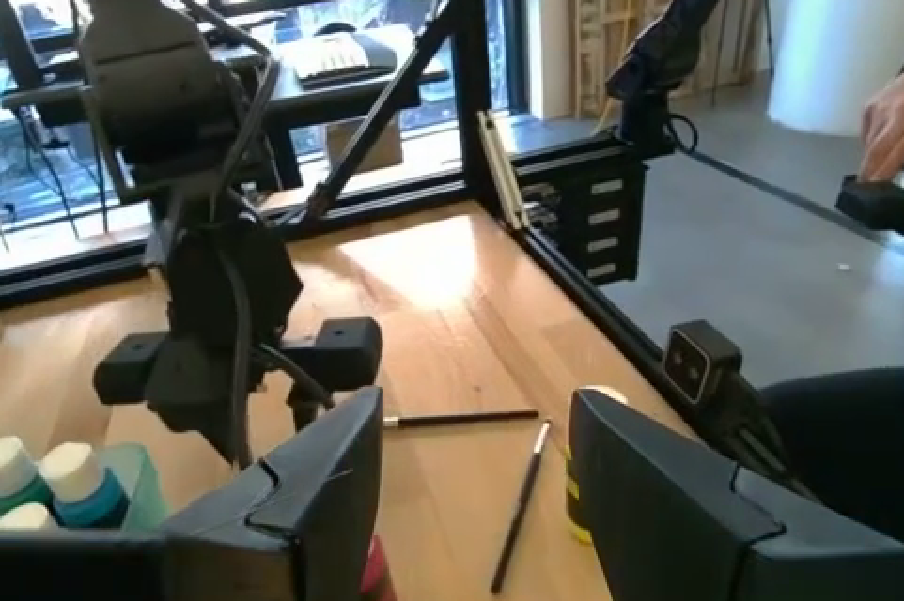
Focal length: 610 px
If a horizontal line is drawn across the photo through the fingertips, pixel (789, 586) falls below it.
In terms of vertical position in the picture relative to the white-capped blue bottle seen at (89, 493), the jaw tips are further up.
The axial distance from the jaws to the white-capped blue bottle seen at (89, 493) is 181mm.
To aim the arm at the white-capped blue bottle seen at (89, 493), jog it 193mm left and 154mm down.
